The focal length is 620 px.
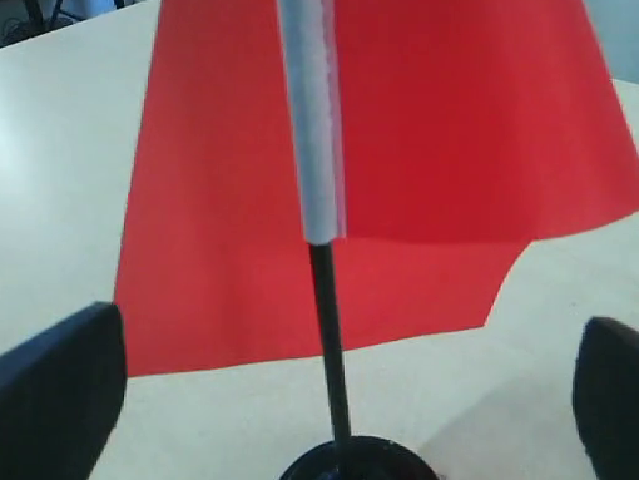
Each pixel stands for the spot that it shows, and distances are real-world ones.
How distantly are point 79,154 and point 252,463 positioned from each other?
299mm

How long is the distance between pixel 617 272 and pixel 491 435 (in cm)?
23.2

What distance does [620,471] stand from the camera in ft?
0.218

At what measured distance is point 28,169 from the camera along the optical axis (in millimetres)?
445

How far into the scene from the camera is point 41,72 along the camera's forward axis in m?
0.590

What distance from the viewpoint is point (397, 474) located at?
0.209m

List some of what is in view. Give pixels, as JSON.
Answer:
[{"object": "flag", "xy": [437, 112]}]

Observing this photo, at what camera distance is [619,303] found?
0.278 metres

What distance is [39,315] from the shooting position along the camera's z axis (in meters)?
0.323

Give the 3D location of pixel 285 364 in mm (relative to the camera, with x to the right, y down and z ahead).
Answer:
(-15, 54, 277)

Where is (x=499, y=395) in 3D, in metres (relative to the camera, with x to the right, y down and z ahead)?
(0.025, 0.022, 0.088)

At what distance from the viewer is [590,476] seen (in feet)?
0.214

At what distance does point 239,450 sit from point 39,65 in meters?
0.598

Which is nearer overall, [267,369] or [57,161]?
[267,369]

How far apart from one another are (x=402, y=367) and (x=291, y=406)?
0.049 metres

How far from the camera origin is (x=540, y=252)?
12.20 inches

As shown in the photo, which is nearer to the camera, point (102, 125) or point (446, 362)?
point (446, 362)

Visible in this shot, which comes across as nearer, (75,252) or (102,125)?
(75,252)
